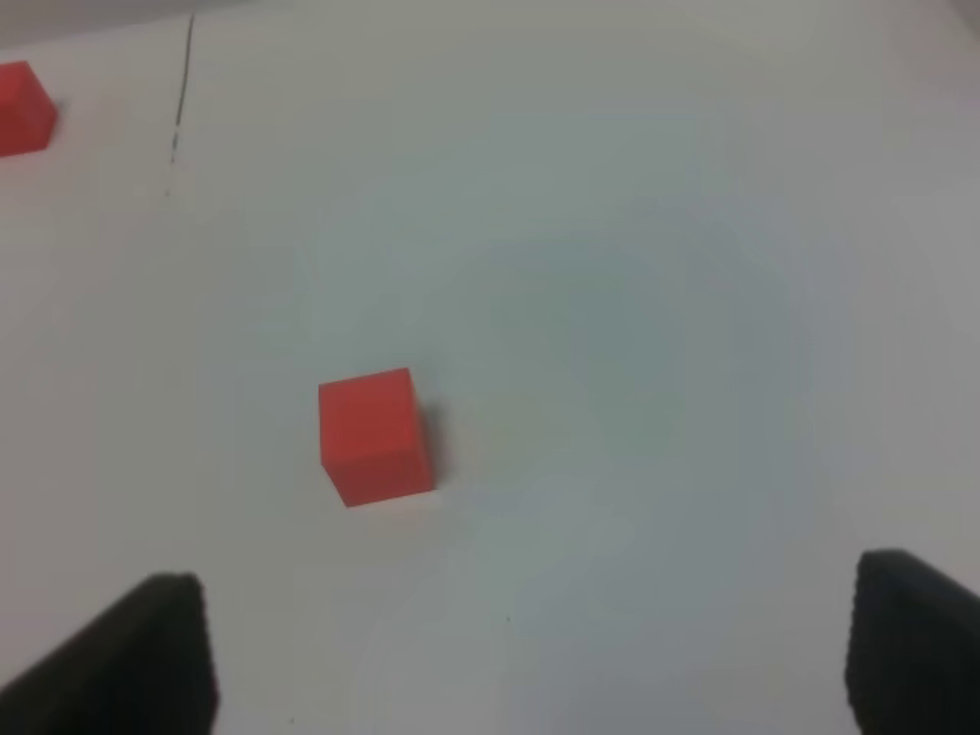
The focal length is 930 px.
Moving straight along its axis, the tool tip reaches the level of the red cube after 235 mm.
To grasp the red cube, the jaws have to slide left.
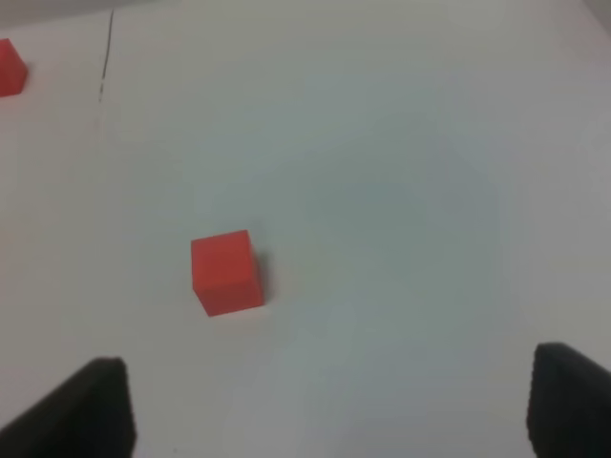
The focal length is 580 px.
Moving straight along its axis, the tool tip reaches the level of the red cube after 234 mm.
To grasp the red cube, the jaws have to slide left.
